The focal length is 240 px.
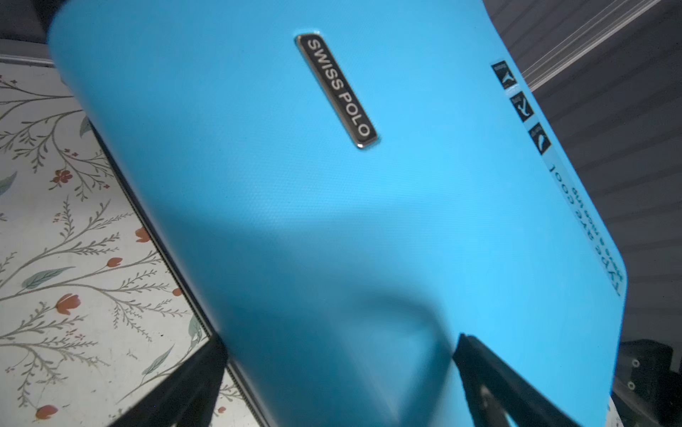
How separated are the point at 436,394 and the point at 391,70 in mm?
136

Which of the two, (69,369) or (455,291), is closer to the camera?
(455,291)

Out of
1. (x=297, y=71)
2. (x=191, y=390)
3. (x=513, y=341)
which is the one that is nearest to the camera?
(x=191, y=390)

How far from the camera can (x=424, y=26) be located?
143 millimetres

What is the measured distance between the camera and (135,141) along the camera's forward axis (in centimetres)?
7.7

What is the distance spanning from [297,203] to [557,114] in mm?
728

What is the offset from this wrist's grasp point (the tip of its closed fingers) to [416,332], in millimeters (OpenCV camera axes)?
(31, -7, 1)

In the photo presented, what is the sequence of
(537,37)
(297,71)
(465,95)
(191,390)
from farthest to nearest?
(537,37)
(465,95)
(297,71)
(191,390)

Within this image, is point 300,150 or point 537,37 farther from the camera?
point 537,37

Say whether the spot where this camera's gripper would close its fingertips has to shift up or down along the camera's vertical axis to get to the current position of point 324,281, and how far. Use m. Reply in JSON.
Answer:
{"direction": "up", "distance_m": 0.029}

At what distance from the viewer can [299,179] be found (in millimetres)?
84

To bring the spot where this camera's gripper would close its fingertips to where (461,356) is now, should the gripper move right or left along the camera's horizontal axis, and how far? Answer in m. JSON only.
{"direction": "right", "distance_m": 0.045}

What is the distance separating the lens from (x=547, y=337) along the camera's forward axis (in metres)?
0.13

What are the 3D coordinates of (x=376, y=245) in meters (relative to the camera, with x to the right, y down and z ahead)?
(0.013, 0.011, 0.091)

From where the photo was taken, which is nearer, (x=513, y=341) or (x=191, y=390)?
(x=191, y=390)

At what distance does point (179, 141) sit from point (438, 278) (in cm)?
10.8

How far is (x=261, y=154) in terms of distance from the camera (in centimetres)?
8.2

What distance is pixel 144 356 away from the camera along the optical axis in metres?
0.22

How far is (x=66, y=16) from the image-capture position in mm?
74

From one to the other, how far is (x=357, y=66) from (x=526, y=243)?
0.13 meters

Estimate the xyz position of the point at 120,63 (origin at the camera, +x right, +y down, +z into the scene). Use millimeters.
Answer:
(-69, -44, 75)

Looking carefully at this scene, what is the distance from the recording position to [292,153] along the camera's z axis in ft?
0.28

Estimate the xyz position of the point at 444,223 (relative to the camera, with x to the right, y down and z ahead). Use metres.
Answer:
(0.047, 0.004, 0.109)

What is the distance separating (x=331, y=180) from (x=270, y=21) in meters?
0.07

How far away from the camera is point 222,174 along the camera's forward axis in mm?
78

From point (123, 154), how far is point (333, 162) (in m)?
0.07

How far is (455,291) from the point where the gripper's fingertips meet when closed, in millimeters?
55
